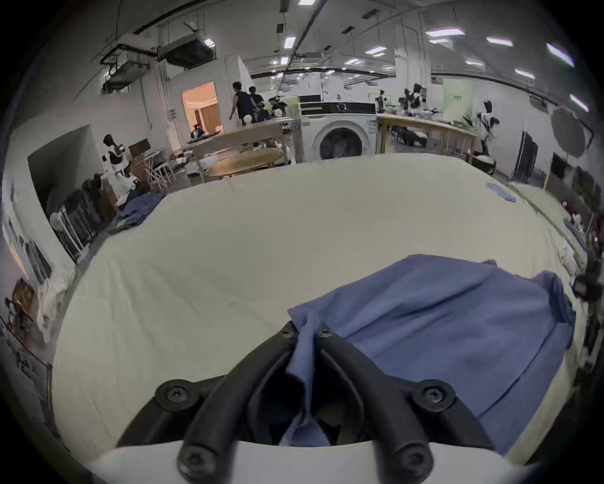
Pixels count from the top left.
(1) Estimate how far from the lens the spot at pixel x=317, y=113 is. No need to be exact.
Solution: ~100 cm
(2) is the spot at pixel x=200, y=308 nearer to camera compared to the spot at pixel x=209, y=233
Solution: yes
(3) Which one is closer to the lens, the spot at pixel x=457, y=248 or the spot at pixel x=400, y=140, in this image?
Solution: the spot at pixel x=457, y=248
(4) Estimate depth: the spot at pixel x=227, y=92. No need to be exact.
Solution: ~386 cm
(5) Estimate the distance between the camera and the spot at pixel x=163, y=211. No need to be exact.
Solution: ~54 cm
